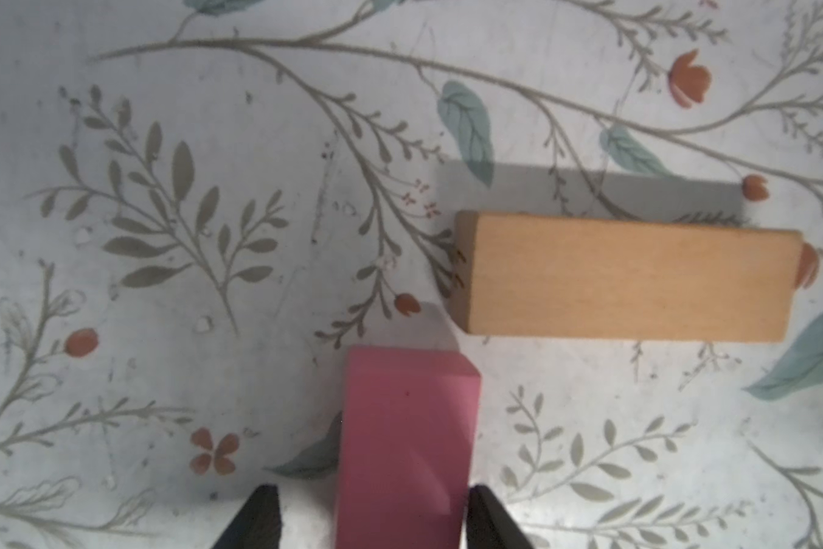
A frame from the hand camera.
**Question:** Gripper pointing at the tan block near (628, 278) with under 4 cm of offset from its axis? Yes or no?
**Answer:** no

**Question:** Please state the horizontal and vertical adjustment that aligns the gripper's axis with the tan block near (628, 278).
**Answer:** Shift 55 mm right and 47 mm up.

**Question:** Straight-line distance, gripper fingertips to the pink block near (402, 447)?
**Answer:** About 20 mm from the pink block near (402, 447).

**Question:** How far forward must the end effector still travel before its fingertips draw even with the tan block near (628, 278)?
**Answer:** Around 15 mm forward.

